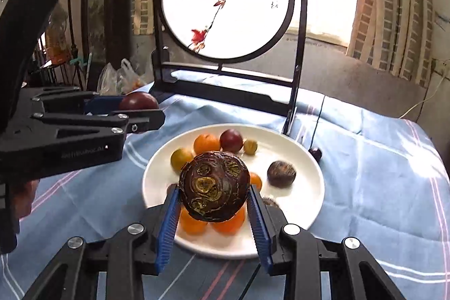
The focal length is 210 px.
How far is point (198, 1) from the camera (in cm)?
37.4
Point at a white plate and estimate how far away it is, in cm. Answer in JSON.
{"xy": [300, 202], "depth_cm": 25.9}
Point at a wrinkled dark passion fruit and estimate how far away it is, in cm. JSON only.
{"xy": [214, 182], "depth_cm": 11.0}
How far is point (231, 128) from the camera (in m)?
0.387
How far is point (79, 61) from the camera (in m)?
1.574
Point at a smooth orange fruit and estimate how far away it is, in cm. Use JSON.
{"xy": [230, 226], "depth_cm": 21.9}
